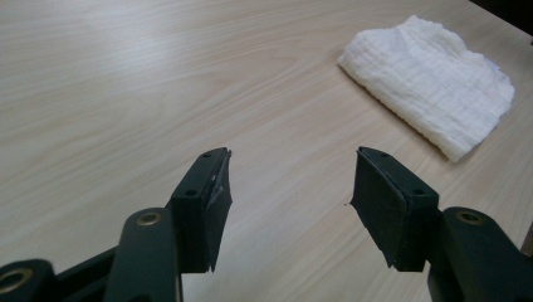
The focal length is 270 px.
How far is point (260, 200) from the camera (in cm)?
18.1
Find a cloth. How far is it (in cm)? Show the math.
Location: (431, 86)
Edge pixels: (373, 29), (493, 129)
Size in pixels = sqrt((493 - 373)^2 + (129 - 29)^2) = 156 px
Real size ≈ 14.7 cm
Distance = focal length * real size / size in pixels = 270 * 14.7 / 156 = 25.4 cm
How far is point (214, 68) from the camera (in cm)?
24.3
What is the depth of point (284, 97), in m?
0.241
